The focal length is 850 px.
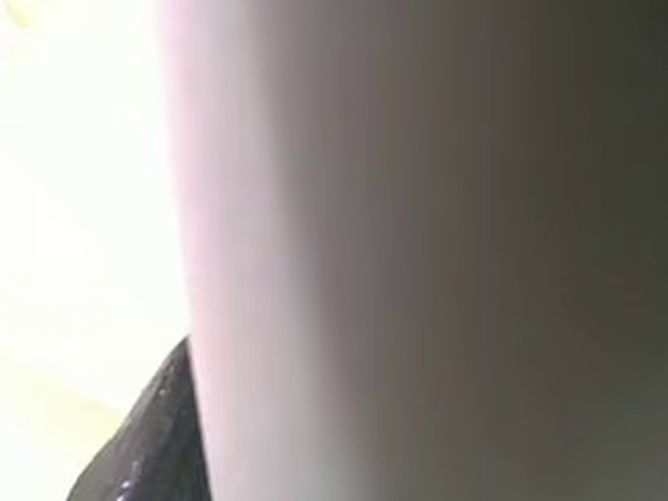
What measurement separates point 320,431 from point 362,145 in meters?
0.021

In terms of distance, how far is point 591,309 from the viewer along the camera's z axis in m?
0.050

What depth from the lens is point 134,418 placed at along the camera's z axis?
7.3 cm

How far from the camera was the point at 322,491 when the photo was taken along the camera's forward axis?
0.060 m

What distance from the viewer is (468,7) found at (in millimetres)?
45

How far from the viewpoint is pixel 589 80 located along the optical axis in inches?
1.76

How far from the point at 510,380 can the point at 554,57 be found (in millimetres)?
20

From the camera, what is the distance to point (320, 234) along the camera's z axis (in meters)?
0.053

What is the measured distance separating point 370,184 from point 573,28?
1.5 centimetres

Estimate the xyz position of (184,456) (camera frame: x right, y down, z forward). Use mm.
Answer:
(-11, 16, 67)

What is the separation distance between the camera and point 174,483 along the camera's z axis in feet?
0.213

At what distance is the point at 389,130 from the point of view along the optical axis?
4.9 centimetres

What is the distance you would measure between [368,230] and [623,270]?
1.5 centimetres

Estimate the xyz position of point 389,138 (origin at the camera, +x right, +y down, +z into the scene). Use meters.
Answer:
(0.003, -0.007, 0.049)

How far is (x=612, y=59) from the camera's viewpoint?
0.044 meters

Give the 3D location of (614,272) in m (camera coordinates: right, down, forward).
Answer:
(0.016, 0.001, 0.048)
